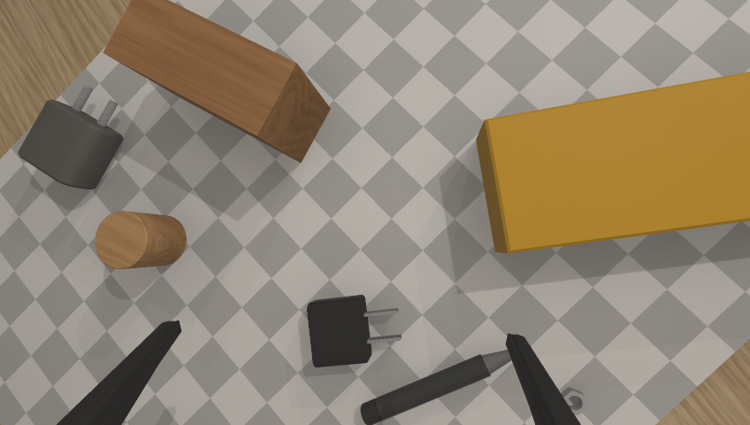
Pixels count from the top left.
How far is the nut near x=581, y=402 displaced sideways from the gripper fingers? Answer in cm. Right: 10.3 cm.
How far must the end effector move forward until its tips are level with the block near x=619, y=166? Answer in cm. Approximately 6.6 cm.
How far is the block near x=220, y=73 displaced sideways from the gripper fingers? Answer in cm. Left: 5.8 cm.
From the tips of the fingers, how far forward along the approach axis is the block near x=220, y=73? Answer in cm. Approximately 8.4 cm.
